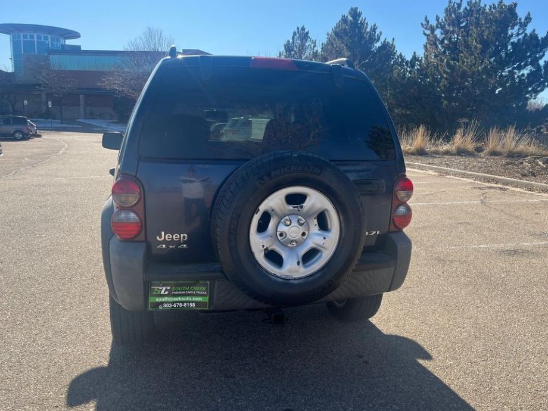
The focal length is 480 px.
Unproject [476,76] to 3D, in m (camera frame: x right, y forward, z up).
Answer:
(11.17, 25.95, 7.10)

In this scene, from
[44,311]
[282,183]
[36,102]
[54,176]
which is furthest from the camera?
[36,102]

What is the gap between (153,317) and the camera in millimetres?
3593

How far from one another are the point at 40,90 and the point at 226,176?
66642mm

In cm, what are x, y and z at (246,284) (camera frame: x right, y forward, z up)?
(-16, 276, -46)

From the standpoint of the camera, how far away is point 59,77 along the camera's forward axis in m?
59.9

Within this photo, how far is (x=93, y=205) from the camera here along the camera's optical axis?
29.0 feet

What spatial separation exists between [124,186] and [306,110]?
1.36 m

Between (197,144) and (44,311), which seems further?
(44,311)

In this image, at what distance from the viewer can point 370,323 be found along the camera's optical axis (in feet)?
13.2

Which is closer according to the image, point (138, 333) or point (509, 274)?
point (138, 333)

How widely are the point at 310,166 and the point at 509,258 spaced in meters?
4.14

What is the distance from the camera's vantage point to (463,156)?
17.2 metres

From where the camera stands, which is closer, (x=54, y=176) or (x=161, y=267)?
(x=161, y=267)

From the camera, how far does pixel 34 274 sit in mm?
5062

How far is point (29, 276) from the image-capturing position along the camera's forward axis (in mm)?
4984

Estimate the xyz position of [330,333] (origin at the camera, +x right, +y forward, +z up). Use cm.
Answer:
(45, 380, -103)

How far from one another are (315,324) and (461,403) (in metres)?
1.38

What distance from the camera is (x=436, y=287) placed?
4.82 m

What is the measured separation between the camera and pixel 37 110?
64.9 m

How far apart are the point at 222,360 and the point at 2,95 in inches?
2721

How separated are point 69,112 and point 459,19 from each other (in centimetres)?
5289

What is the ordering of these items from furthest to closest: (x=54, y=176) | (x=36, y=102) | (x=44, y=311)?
1. (x=36, y=102)
2. (x=54, y=176)
3. (x=44, y=311)
